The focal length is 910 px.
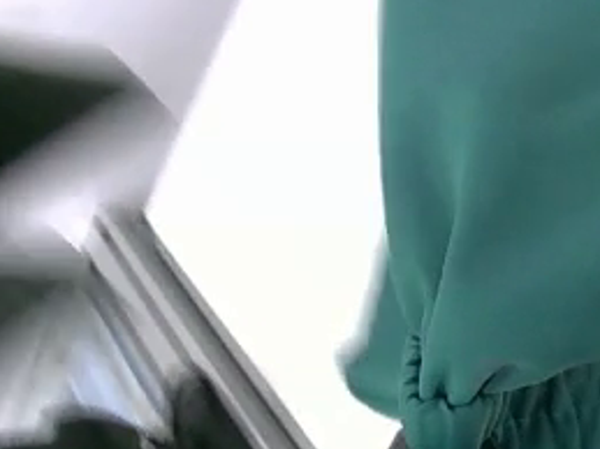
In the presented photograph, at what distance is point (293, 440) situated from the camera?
554 mm

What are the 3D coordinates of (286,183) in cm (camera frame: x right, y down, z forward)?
(-0.8, -2.8, 59.7)

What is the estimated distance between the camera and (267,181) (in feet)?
2.014

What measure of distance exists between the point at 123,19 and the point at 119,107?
1.574ft

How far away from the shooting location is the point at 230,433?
58.0cm

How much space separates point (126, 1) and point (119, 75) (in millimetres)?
472

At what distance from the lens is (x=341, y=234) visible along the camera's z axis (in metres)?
0.545

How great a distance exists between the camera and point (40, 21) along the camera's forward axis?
2.339 feet

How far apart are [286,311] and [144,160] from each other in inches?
9.16

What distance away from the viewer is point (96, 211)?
77.1 centimetres

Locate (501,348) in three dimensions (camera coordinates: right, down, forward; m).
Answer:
(0.031, 0.018, 0.140)

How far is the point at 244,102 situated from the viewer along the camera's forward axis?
2.133ft

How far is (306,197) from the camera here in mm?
576

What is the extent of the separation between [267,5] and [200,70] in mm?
149

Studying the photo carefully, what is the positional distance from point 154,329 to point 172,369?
0.038 m

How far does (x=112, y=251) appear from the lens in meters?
0.735

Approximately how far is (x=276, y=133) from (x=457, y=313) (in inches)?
18.77

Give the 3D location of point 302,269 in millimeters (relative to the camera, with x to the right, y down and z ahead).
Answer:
(2, 25, 568)

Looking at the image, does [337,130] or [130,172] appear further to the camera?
[130,172]
